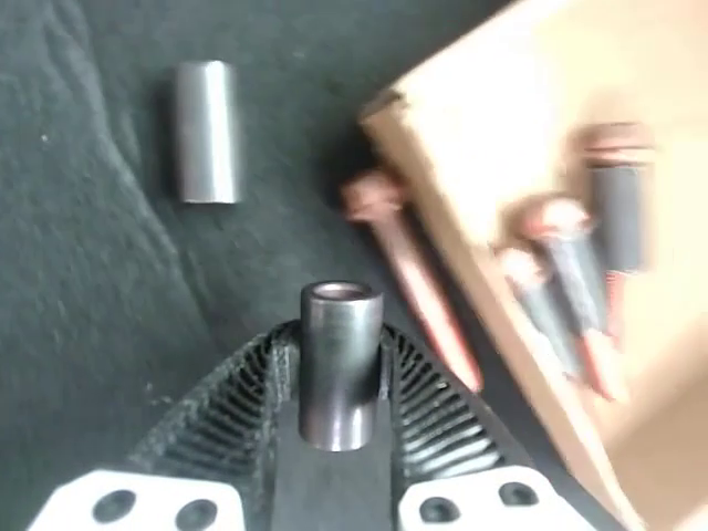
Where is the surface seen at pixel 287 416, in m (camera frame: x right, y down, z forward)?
(-0.022, 0.056, 0.181)

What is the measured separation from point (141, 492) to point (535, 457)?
0.19m

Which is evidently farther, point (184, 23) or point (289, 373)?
point (184, 23)

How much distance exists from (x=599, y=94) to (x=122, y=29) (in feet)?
0.58

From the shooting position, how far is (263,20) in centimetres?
16.9

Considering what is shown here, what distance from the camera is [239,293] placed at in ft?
0.57

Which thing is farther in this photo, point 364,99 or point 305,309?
point 364,99

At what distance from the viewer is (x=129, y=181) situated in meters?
0.16

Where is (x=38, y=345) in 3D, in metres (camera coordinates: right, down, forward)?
(-0.096, 0.026, 0.157)

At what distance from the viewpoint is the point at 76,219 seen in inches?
6.19

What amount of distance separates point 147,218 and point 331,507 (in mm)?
124

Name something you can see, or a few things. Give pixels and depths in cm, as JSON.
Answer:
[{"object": "dark sleeve", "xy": [341, 377], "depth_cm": 11.9}]

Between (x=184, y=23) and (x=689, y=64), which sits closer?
(x=184, y=23)

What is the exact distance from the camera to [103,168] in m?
0.16

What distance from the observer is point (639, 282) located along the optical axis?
22.0cm

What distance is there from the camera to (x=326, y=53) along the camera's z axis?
0.578ft

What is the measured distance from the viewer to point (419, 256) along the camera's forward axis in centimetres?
18.8

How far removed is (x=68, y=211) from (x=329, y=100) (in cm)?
9.3
